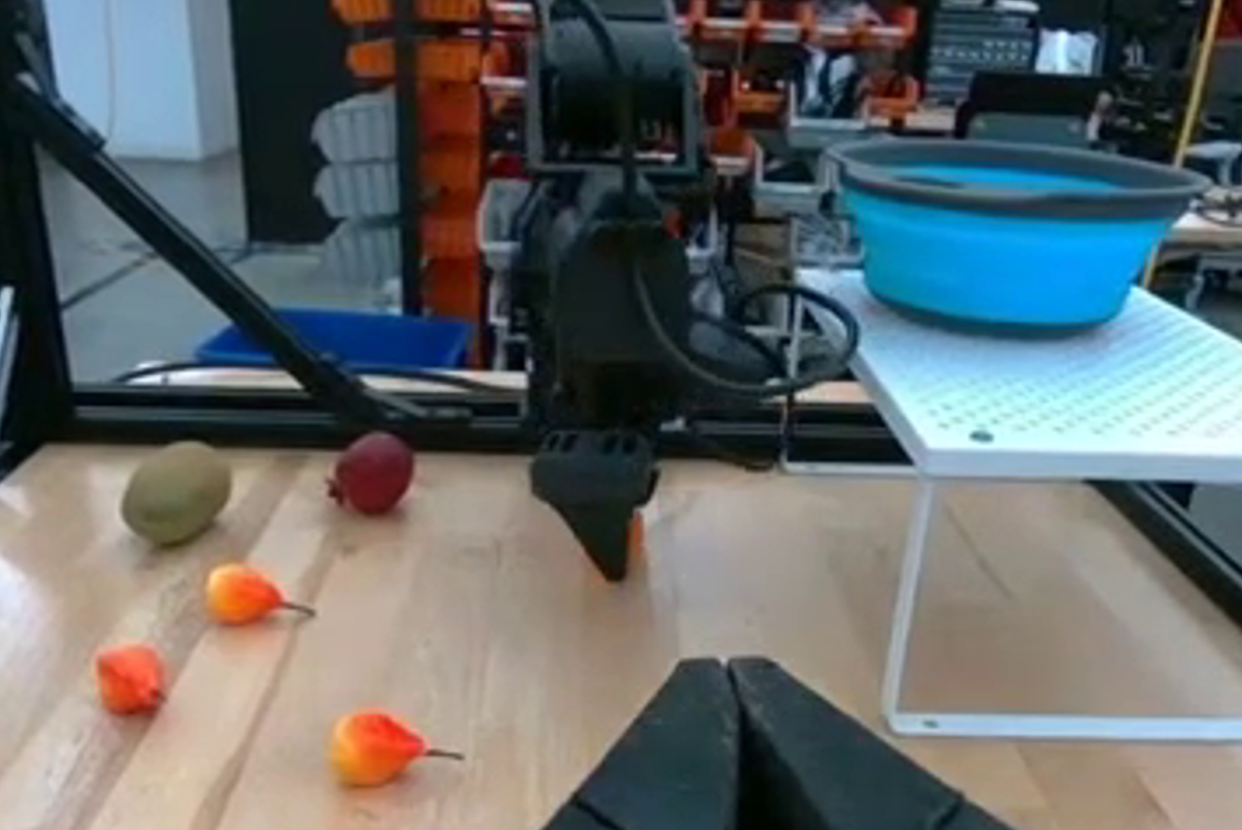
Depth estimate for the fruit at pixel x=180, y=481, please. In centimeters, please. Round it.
The depth is 64 cm.
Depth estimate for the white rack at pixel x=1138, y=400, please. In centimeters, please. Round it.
The depth is 50 cm.
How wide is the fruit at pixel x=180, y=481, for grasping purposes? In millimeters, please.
Around 48 mm across.
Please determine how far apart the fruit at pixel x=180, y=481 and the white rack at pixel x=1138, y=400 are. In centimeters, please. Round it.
It's about 50 cm.
